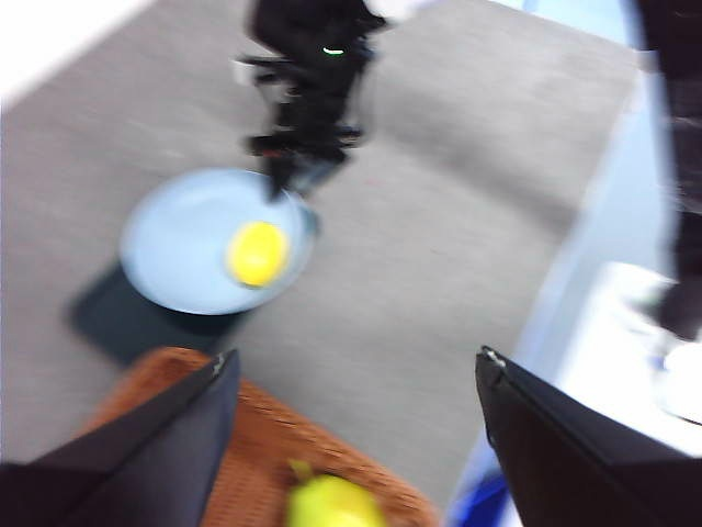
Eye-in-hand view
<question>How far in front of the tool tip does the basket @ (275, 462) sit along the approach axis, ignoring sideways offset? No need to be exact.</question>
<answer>roughly 25 centimeters</answer>
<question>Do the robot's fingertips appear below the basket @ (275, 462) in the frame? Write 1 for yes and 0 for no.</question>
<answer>0</answer>
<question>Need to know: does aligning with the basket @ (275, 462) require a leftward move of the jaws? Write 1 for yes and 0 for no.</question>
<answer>1</answer>
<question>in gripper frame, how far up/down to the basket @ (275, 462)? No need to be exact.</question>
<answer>down by 26 centimeters</answer>
